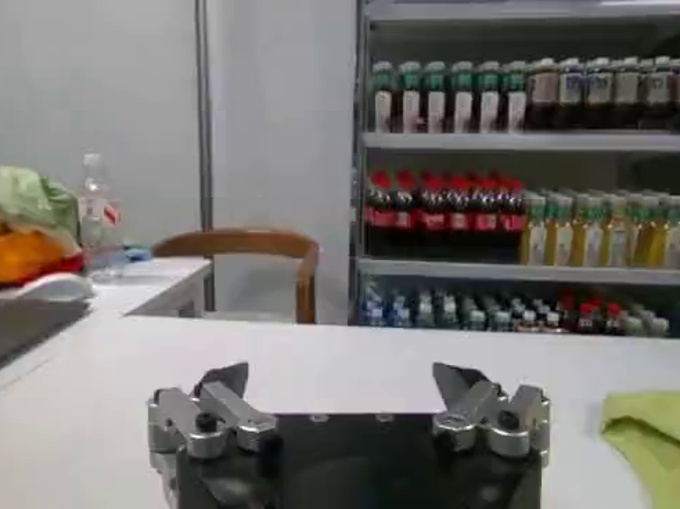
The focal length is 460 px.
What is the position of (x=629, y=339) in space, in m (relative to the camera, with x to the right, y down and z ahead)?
(0.358, 0.106, 0.583)

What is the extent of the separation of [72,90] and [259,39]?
83.6 cm

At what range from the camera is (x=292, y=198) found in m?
1.874

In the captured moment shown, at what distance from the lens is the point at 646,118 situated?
1.280 metres

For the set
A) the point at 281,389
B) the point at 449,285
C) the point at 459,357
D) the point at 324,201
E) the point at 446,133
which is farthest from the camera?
the point at 324,201

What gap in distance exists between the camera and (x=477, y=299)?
1505mm

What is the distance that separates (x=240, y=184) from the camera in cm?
188.7

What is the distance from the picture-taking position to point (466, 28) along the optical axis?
4.326 feet

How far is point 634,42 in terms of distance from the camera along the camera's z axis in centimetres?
144.4

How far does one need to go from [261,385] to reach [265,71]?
63.84 inches

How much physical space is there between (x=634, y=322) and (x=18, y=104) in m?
2.449

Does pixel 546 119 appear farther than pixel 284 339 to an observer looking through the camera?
Yes

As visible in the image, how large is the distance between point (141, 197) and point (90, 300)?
135.4cm

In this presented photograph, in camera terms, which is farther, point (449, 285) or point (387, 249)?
point (449, 285)

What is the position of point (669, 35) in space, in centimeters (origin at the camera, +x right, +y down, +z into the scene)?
(95.3, -63.6, 137.9)

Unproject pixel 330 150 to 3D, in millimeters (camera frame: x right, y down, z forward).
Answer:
(-42, -415, 1826)

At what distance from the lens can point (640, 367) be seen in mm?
507

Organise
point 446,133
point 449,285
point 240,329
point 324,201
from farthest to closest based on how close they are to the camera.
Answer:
point 324,201, point 449,285, point 446,133, point 240,329

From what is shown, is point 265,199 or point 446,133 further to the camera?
point 265,199

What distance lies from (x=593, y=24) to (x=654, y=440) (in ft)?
4.242

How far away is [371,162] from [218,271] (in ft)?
2.747

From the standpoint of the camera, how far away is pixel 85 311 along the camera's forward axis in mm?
625

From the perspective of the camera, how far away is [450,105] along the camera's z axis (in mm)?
1287
